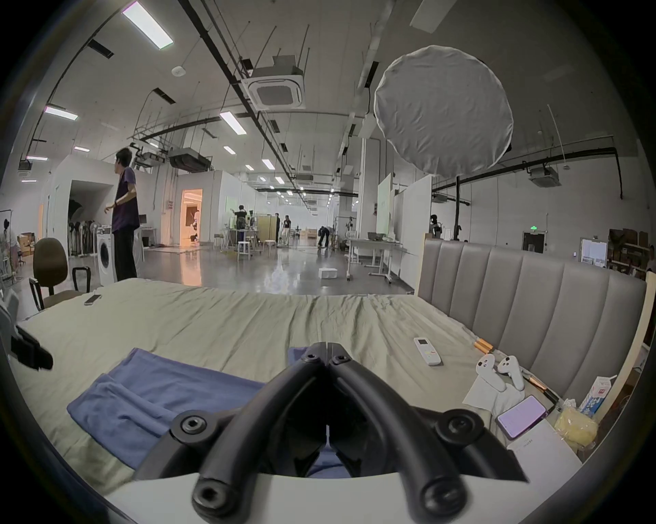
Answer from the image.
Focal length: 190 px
- Estimate, in the real 3D scene, the distance from point (308, 201) to point (457, 320). Answer in feet.
- Approximately 23 feet
- Who is nearer to the camera, point (457, 320) or point (308, 201)?
- Point (457, 320)
- Depth reading at point (329, 166), in feet?
- Approximately 24 feet
- Point (255, 183) — depth, in feet?
- Approximately 24 feet
- Farther one, point (447, 167) or point (225, 337)?
- Point (447, 167)
- camera to point (414, 226) distance pls
Answer in feet.
- Approximately 10 feet
- Could you tell me how far apart point (414, 226) and point (225, 337) really are, in feet?
- Approximately 10 feet
